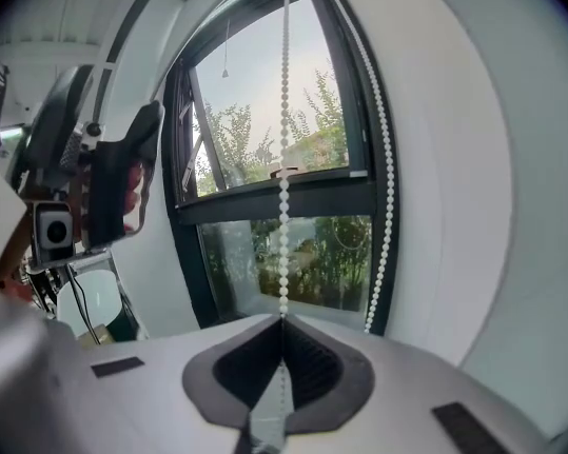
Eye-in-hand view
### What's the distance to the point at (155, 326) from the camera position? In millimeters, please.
486

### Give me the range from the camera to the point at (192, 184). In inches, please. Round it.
26

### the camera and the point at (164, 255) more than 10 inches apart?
Yes

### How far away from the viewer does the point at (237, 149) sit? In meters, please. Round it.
0.63

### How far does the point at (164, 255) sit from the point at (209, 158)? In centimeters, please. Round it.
49

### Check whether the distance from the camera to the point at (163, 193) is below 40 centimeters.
No

